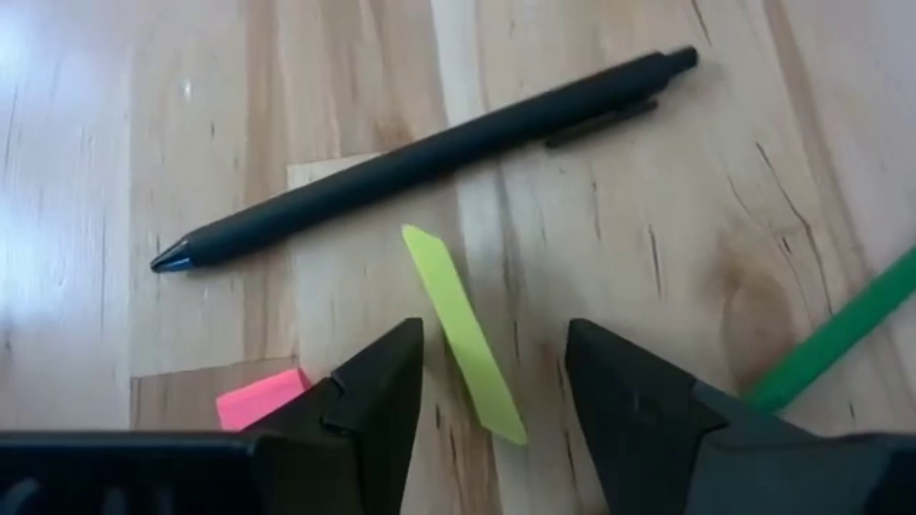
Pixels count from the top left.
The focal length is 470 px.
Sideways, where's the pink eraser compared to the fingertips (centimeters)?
left: 5.9
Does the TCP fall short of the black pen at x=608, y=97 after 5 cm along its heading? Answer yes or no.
no
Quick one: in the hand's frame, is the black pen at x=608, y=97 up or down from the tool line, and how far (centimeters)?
up: 5.4
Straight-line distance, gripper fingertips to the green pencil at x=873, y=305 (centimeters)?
8.2
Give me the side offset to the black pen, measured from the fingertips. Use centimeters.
right: 2.5
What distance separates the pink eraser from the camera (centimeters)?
10.6
